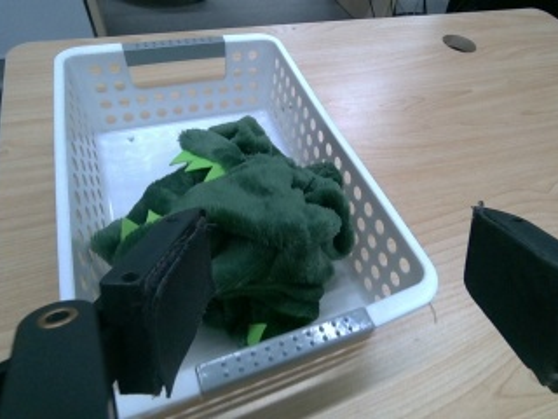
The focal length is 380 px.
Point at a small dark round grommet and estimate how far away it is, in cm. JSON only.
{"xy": [457, 42], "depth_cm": 52.8}
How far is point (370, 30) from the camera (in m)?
0.516
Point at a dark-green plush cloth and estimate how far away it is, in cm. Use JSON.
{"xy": [276, 205], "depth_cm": 18.7}
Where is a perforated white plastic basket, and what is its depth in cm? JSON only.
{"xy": [121, 121], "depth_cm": 32.5}
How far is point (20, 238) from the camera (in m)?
0.260
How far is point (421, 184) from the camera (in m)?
0.343
